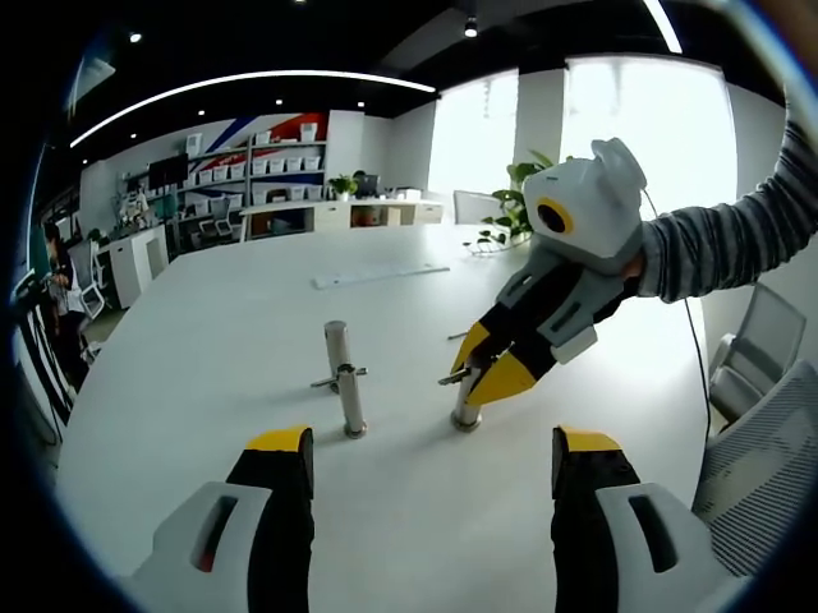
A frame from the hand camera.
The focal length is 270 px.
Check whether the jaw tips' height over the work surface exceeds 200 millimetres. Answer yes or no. no
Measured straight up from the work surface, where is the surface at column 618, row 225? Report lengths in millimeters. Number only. 175
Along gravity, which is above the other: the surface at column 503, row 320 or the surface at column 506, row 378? surface at column 503, row 320
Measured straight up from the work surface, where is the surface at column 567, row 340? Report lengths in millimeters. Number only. 99
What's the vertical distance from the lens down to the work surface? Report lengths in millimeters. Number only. 175
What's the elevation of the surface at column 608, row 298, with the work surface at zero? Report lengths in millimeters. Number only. 128
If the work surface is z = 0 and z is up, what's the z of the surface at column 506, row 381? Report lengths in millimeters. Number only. 64
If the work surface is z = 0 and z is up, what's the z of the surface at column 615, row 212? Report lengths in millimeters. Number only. 182
